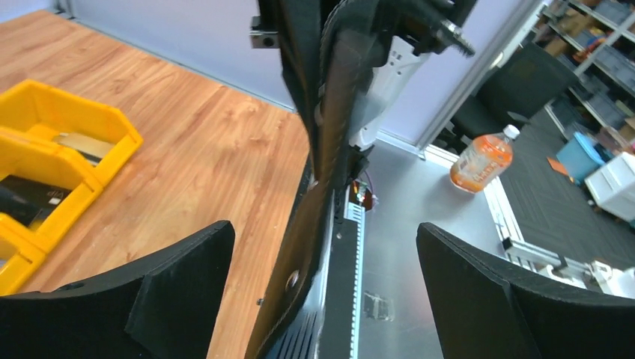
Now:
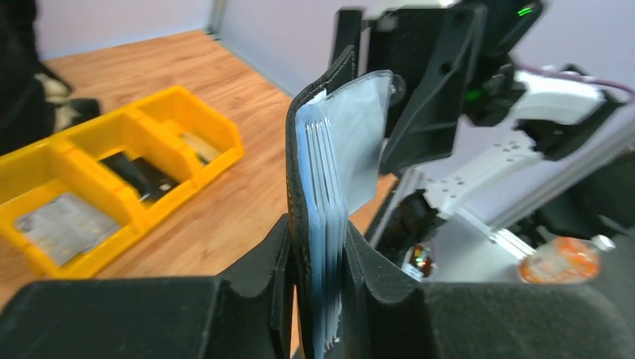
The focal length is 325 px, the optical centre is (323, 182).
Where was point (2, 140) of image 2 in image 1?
out of view
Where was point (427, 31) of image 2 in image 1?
out of view
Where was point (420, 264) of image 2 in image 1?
[360, 199]
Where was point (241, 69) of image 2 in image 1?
[113, 48]
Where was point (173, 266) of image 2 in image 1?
hidden
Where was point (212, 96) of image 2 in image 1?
[85, 85]
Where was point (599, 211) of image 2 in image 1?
[505, 108]
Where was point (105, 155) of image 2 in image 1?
out of view
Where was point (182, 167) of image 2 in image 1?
[67, 173]
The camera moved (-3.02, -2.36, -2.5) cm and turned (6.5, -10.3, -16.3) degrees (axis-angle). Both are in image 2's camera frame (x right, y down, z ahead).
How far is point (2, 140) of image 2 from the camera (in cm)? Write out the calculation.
In image 1: out of view, so can't triangulate
Depth ≈ 40.4 cm
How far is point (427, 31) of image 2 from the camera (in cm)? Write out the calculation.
In image 1: out of view, so can't triangulate
Depth ≈ 23.0 cm
